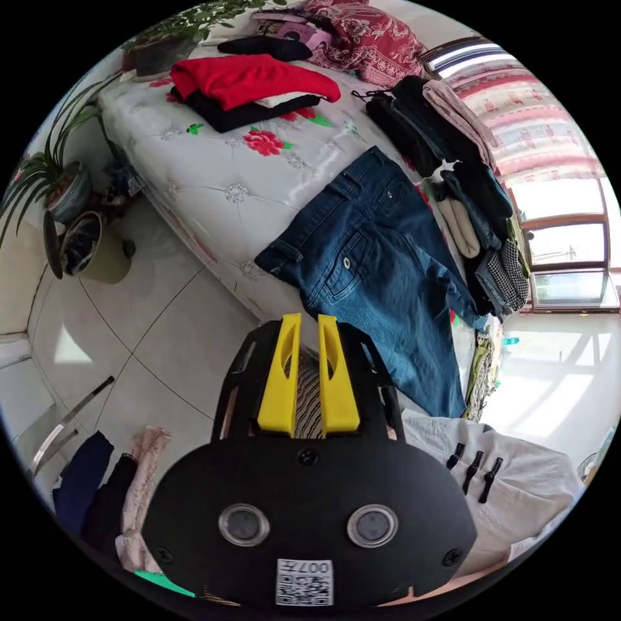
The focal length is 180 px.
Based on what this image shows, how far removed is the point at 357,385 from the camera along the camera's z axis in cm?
7.5

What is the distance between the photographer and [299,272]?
22.1 cm

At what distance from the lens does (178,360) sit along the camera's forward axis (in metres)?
0.732

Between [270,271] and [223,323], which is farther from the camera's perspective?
[223,323]

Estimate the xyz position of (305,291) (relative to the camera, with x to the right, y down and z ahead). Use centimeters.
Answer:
(-0.9, -3.0, 22.4)

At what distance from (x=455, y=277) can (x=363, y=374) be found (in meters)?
0.565

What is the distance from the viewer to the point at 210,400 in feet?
2.602

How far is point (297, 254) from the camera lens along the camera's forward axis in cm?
22.0

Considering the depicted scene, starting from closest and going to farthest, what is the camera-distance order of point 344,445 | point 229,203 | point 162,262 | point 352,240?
point 344,445
point 229,203
point 352,240
point 162,262

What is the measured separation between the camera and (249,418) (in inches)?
2.37

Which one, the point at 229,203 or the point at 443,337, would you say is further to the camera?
the point at 443,337

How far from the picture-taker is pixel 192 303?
0.772 metres

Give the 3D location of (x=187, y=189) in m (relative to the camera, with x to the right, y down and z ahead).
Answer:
(-0.164, -0.167, 0.171)

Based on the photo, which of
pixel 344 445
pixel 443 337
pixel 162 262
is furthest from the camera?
pixel 162 262

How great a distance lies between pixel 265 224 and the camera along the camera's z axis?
213mm

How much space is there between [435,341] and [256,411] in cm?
47.5

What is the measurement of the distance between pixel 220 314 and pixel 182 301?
8.19 inches

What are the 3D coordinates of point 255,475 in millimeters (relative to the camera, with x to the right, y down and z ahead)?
(-17, 47, 40)

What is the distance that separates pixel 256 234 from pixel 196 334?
0.776 metres

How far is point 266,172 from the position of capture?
0.210 m

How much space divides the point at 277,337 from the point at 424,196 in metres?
0.644

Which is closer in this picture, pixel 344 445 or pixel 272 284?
pixel 344 445

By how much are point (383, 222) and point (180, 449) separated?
1355 mm
